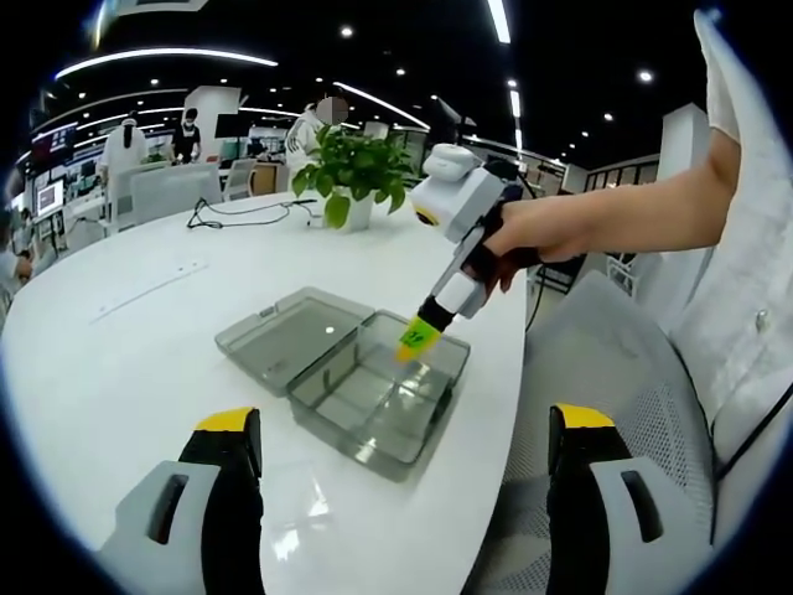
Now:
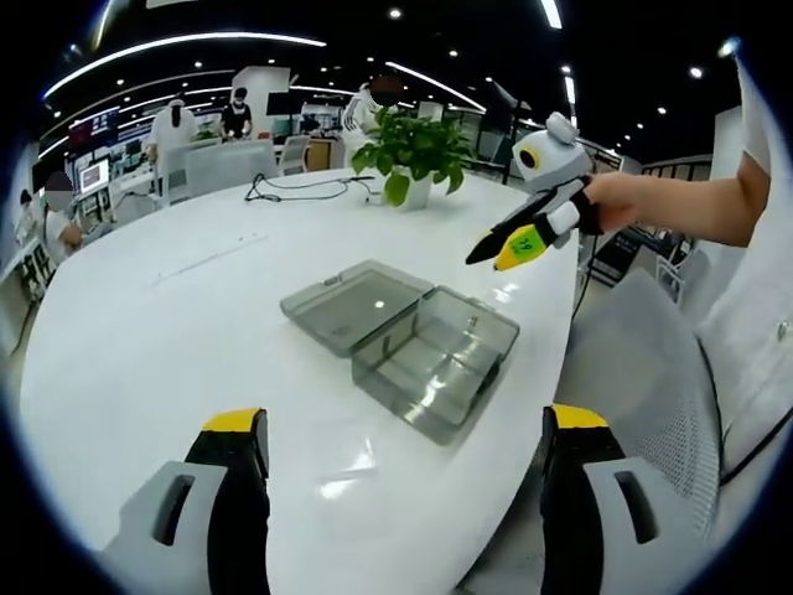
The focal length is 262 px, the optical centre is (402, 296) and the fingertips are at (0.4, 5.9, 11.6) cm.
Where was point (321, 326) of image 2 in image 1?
[257, 362]
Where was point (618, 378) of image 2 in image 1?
[584, 388]
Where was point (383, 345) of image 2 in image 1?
[323, 379]
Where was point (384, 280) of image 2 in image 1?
[322, 308]
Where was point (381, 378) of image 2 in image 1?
[321, 419]
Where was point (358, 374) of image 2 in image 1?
[299, 414]
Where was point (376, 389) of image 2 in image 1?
[319, 430]
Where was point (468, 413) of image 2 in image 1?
[424, 445]
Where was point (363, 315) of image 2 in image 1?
[300, 348]
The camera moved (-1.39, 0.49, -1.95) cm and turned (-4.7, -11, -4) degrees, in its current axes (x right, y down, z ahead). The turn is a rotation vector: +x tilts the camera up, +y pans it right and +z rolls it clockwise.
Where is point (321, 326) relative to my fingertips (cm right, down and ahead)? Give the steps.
Match in image 1: (257, 362)
Lens distortion: too large to triangulate
Depth ≈ 26.5 cm
Right of the camera ≈ -8.5 cm
Down from the camera ≈ 3.2 cm
Offset = (right, down, depth) − fingertips = (-8.5, 3.2, 26.5) − (0.4, 5.9, 11.6) = (-8.9, -2.7, 14.9) cm
Between the fingers? no
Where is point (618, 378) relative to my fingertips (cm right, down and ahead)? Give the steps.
Match in image 1: (584, 388)
Lens distortion: too large to triangulate
Depth ≈ 20.3 cm
Right of the camera ≈ 23.8 cm
Down from the camera ≈ 9.1 cm
Offset = (right, down, depth) − fingertips = (23.8, 9.1, 20.3) − (0.4, 5.9, 11.6) = (23.4, 3.2, 8.7) cm
Between the fingers? no
